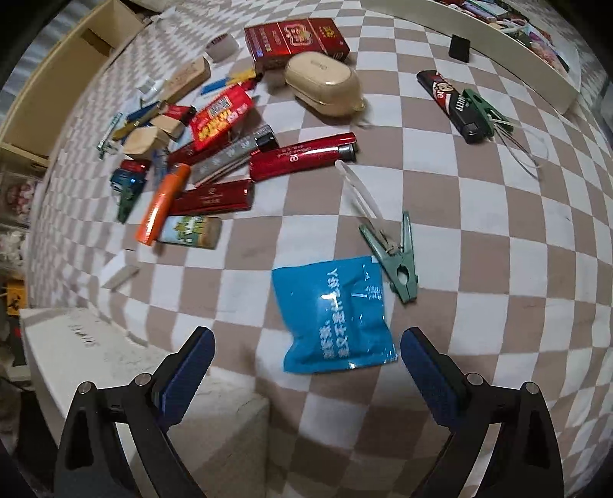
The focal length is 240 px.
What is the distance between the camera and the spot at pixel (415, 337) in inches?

3.7 in

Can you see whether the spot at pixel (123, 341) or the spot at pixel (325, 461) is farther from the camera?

the spot at pixel (123, 341)

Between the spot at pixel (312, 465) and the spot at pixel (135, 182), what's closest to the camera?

the spot at pixel (312, 465)

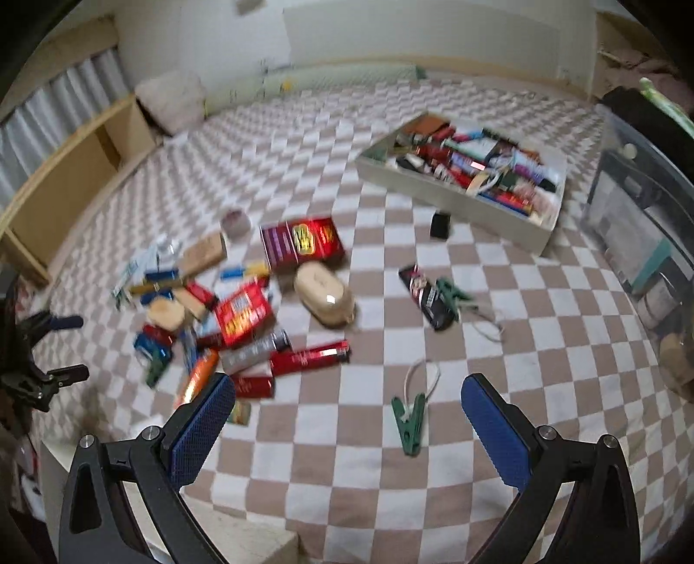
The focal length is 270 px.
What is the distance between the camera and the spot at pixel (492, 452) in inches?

3.0 in

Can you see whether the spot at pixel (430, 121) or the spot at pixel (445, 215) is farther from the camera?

the spot at pixel (430, 121)

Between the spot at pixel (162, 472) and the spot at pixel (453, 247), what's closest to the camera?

the spot at pixel (162, 472)

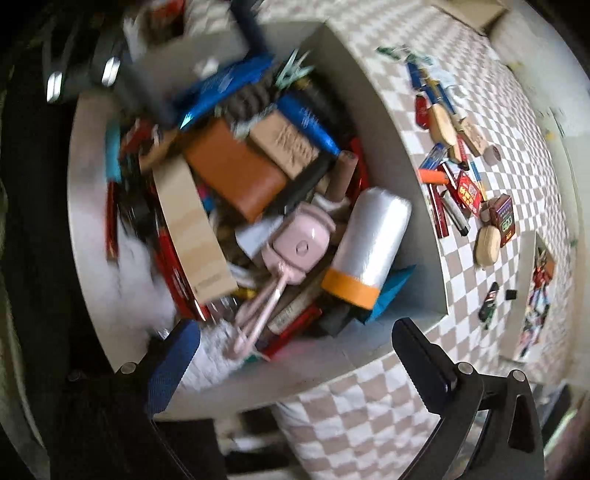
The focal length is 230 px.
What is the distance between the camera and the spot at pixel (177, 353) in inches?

3.2 in

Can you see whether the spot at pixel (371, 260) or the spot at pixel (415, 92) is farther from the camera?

the spot at pixel (415, 92)

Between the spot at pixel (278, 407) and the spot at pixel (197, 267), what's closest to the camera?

the spot at pixel (197, 267)

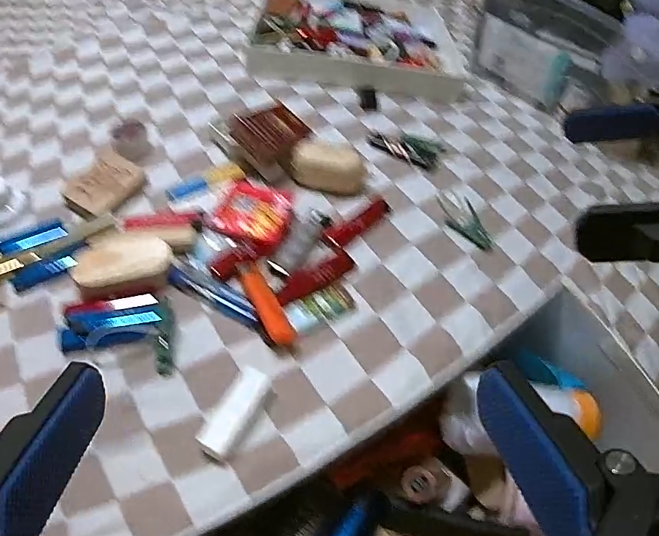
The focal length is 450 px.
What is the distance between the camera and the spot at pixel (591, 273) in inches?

16.5 in

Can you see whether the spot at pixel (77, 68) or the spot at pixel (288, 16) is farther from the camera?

the spot at pixel (288, 16)

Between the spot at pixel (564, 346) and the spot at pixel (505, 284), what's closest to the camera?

the spot at pixel (564, 346)

